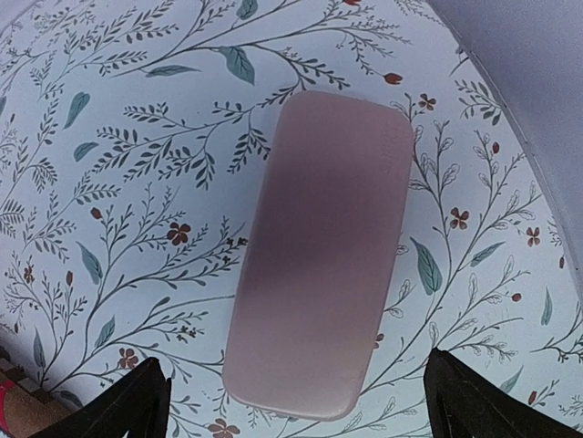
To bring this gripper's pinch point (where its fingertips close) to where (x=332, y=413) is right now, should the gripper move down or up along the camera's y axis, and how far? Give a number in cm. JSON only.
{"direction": "down", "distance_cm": 4.5}

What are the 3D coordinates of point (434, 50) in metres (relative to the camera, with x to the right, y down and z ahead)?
(0.099, -0.117, 0.182)

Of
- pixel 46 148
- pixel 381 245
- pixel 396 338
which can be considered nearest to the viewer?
pixel 381 245

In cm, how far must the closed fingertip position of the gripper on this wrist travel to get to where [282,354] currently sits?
4.4

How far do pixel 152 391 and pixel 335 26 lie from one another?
0.741 ft

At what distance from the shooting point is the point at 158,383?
0.089 metres

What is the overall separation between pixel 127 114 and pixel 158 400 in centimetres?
17.6

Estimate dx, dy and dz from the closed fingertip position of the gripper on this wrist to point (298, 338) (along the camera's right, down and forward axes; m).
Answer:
(0.001, 0.004, 0.043)

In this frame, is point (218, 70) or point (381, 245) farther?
point (218, 70)

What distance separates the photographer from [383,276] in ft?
0.454

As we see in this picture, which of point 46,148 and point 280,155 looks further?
point 46,148

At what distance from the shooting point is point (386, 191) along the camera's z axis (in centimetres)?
14.3

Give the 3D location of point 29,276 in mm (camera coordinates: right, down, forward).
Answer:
(-199, 45, 174)

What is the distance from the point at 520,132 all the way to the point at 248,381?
0.764ft

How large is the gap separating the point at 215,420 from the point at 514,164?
255mm

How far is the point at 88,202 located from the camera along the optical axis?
0.178 m

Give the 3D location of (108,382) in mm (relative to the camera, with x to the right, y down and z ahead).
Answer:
(-125, 112, 164)

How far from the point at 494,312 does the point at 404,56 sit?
178mm

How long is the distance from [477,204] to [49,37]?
1.256ft

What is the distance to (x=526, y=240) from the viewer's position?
0.166 meters

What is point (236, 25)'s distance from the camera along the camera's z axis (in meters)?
0.188

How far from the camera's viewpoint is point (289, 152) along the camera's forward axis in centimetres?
14.6

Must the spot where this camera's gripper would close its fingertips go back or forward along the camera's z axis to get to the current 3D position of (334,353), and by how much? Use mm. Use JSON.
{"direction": "forward", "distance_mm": 41}

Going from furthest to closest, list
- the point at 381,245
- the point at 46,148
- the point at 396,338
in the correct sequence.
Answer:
the point at 46,148, the point at 396,338, the point at 381,245

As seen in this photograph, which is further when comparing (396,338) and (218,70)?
(218,70)

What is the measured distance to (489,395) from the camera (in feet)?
0.198

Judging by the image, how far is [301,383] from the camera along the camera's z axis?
13.4 cm
